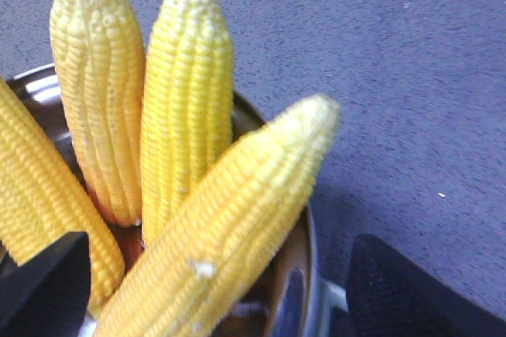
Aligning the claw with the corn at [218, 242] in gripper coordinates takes 0.2 centimeters to the left and 3.1 centimeters down.
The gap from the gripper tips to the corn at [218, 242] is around 6.7 centimeters.
